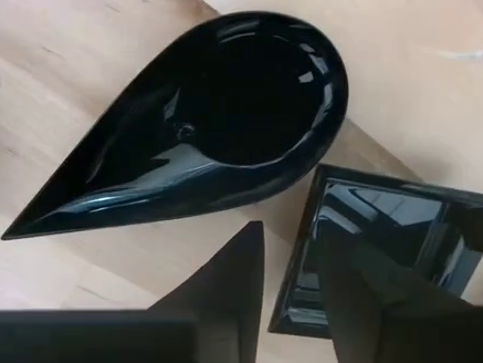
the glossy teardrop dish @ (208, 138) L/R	Left
